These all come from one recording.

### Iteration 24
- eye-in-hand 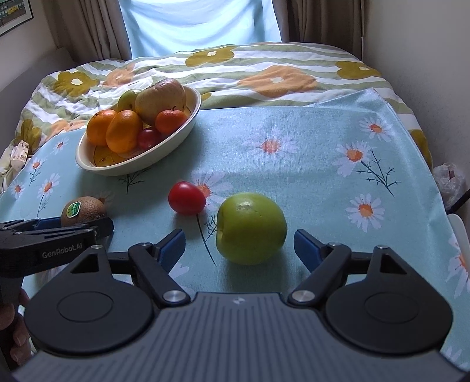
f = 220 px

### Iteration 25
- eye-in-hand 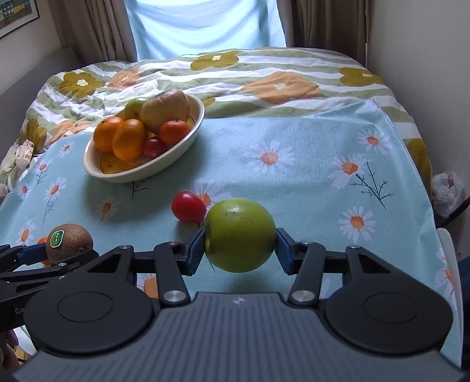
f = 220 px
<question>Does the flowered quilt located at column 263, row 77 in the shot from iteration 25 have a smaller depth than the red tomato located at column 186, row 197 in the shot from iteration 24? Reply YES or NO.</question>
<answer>NO</answer>
